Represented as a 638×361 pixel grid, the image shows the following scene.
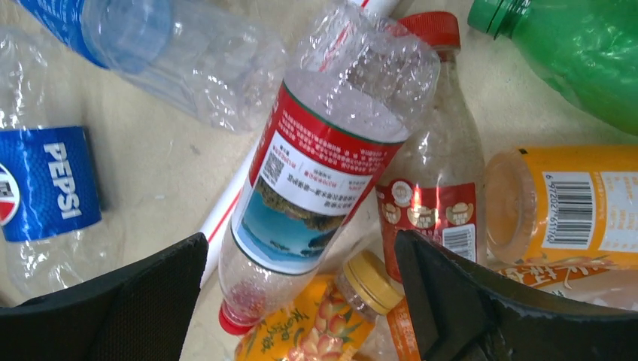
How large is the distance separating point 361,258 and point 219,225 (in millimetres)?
99

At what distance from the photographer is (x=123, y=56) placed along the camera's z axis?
18.8 centimetres

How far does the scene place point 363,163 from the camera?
0.139 meters

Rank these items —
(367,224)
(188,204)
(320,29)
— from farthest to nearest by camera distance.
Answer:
(188,204)
(367,224)
(320,29)

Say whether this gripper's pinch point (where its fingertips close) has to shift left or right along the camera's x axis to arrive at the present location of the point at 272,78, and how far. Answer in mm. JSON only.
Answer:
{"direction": "left", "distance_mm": 22}

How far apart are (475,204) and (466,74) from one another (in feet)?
0.267

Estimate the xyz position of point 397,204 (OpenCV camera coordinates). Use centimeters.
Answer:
(4.0, 1.2, 17.3)

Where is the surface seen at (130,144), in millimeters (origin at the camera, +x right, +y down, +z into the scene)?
(-152, -30, 254)

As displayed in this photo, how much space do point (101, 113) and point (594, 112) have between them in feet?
1.059

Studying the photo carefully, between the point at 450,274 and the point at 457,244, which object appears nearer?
the point at 450,274

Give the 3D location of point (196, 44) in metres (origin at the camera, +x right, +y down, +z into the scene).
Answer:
(-0.073, -0.079, 0.186)

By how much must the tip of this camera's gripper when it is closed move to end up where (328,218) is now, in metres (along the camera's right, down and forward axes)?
(0.010, -0.007, 0.007)

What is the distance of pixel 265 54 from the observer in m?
0.189

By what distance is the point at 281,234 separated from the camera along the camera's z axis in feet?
0.524

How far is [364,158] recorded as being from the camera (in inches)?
5.39

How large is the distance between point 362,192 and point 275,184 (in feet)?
0.134

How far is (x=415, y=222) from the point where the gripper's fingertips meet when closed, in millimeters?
58

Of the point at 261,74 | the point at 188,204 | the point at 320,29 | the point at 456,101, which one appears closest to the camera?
the point at 320,29

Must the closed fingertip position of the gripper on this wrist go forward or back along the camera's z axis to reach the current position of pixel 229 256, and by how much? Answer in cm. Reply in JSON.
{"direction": "forward", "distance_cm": 4.2}

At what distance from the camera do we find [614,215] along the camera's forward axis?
0.456ft

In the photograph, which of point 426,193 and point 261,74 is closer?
point 426,193

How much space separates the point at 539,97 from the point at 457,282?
151 mm

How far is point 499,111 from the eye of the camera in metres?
0.191

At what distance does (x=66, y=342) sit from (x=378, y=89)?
0.119 m

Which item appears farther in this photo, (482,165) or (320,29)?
(482,165)

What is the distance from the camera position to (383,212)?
0.607 ft

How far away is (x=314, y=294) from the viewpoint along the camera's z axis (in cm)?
21.6
